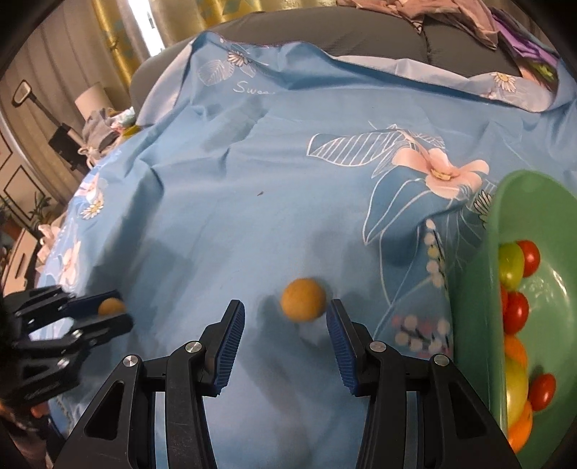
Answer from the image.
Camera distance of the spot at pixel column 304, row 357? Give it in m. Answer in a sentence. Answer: The spot at pixel column 304, row 357 sits 0.12 metres from the camera.
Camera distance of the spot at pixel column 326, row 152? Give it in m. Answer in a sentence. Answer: The spot at pixel column 326, row 152 sits 0.19 metres from the camera.
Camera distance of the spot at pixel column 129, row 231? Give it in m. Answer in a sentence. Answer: The spot at pixel column 129, row 231 sits 0.19 metres from the camera.
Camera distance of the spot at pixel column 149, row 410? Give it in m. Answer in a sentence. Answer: The spot at pixel column 149, row 410 sits 0.05 metres from the camera.
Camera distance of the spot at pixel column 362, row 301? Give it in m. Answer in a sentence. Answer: The spot at pixel column 362, row 301 sits 0.13 metres from the camera.
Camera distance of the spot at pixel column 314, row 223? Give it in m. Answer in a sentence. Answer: The spot at pixel column 314, row 223 sits 0.17 metres from the camera.
